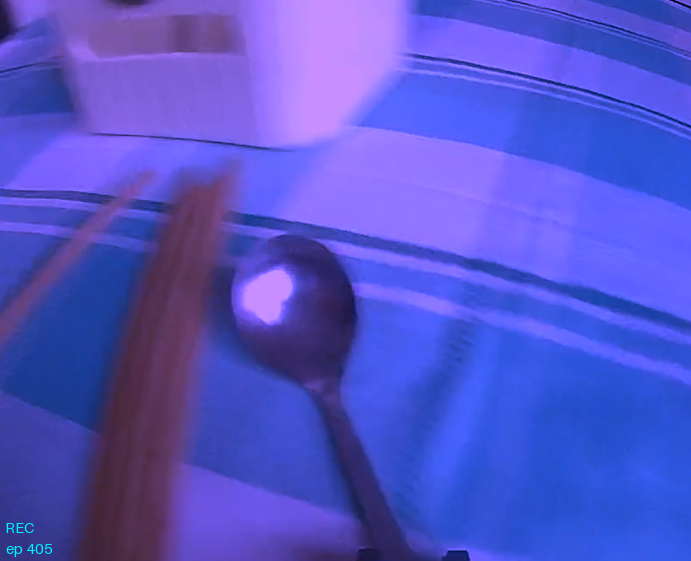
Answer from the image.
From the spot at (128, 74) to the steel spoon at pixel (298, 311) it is 16.9cm.
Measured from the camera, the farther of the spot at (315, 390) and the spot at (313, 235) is the spot at (313, 235).
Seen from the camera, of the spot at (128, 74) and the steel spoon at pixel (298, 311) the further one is the spot at (128, 74).
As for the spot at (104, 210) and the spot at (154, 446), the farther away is the spot at (104, 210).
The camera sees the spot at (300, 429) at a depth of 14.4cm.
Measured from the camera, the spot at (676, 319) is 16.5cm away.
